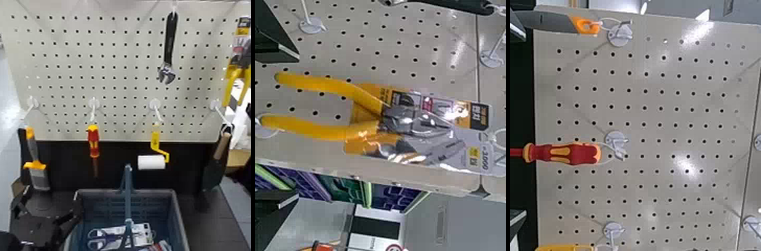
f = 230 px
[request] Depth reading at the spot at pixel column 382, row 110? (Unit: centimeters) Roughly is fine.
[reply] approx. 19 cm
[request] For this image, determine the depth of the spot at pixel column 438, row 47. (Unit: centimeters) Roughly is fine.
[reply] approx. 35 cm
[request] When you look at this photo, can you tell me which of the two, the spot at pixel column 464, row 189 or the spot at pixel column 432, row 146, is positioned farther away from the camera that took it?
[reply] the spot at pixel column 464, row 189
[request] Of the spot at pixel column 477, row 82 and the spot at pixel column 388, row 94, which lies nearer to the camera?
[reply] the spot at pixel column 388, row 94
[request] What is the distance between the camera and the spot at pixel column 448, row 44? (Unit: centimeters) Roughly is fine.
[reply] approx. 35 cm
